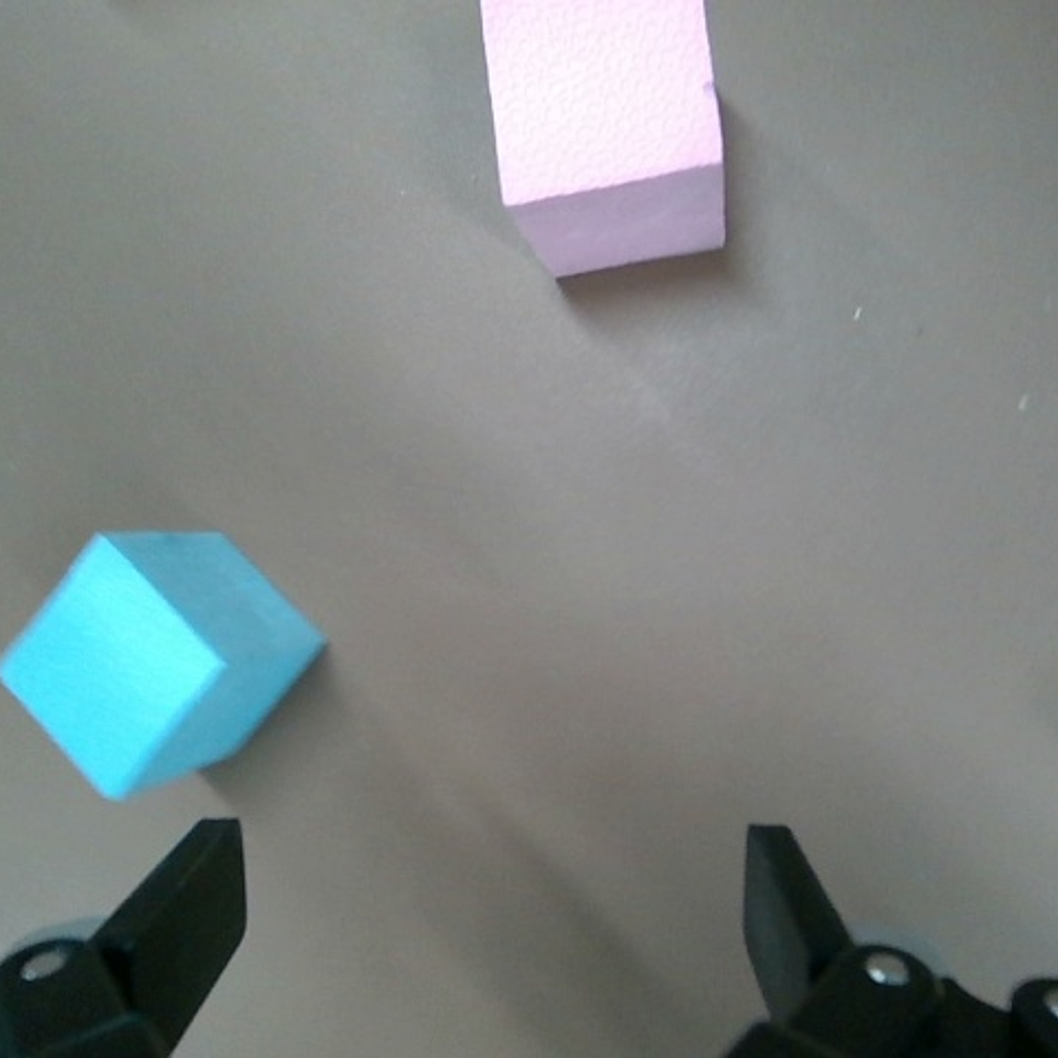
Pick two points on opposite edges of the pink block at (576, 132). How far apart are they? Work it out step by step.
Real span ≈ 6.0 cm
Opposite edges: (497, 142), (720, 116)
Apparent span = sqrt((720 - 497)^2 + (142 - 116)^2) = 225 px
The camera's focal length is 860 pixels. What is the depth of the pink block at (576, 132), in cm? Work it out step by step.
Distance = focal length * real span / apparent span = 860 * 6.0 / 225 = 22.9 cm
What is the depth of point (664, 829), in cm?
28.9
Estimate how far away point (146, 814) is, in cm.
33.1
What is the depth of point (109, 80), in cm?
33.3
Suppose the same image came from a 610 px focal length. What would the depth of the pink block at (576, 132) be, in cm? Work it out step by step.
Distance = focal length * real span / apparent span = 610 * 6.0 / 225 = 16.3 cm
